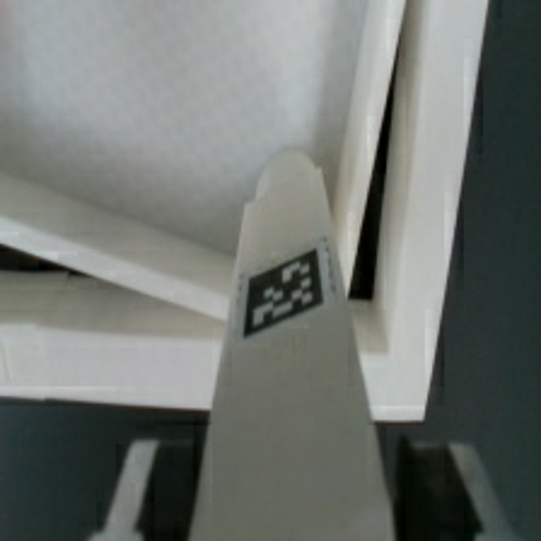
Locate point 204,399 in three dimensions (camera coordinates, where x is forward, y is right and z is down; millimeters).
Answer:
(171, -32, 34)

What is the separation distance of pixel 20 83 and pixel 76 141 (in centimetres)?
2.6

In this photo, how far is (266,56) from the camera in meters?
0.165

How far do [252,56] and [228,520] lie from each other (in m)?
0.126

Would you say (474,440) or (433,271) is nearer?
(433,271)

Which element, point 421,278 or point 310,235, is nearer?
point 310,235

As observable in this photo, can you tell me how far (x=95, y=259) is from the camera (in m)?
0.163

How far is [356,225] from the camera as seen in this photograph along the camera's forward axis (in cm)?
15.5

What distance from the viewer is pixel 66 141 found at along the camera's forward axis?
172mm

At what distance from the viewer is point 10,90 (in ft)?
0.546

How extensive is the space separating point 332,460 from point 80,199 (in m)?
0.156

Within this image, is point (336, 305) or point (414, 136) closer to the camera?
point (336, 305)

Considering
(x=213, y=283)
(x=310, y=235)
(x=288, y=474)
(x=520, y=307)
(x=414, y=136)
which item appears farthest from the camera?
(x=520, y=307)

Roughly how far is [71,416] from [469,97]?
0.211m

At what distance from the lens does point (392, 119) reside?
173 millimetres

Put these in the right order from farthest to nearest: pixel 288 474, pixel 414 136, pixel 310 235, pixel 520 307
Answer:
pixel 520 307, pixel 414 136, pixel 310 235, pixel 288 474

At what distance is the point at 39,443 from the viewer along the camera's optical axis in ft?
0.697

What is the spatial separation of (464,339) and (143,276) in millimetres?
161

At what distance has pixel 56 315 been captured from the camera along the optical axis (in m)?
0.169

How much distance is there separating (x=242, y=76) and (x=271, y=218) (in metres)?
0.052

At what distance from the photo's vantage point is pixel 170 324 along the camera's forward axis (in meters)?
0.170

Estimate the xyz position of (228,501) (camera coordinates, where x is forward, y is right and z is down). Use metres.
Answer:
(0.065, -0.008, 0.022)

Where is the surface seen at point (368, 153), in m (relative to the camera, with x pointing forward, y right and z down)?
(0.148, 0.036, -0.025)
